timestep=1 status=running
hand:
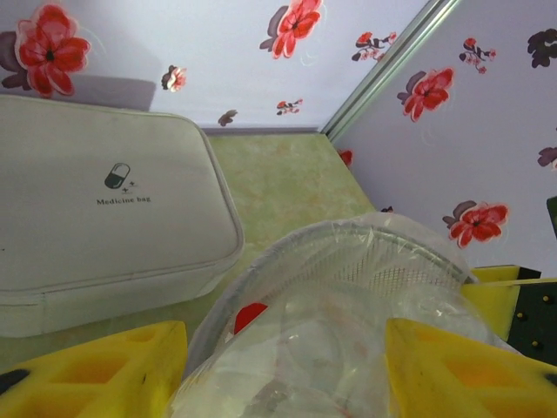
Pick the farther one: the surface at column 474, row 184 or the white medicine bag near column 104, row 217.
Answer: surface at column 474, row 184
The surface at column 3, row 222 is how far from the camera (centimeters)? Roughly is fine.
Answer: 29
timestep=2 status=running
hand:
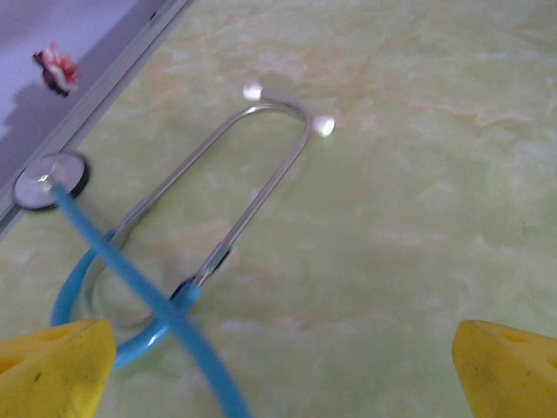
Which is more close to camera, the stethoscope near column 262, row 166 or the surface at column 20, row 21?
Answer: stethoscope near column 262, row 166
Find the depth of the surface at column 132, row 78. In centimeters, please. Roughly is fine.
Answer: 27
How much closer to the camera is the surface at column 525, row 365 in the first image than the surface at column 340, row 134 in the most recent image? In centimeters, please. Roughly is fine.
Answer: 15
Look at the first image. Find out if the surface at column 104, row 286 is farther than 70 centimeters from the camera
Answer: no
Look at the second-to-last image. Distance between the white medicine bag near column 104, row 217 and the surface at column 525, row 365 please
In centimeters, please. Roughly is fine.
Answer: 35
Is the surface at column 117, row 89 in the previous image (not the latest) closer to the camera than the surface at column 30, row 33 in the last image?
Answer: no
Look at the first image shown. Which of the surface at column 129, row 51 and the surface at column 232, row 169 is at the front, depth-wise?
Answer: surface at column 129, row 51
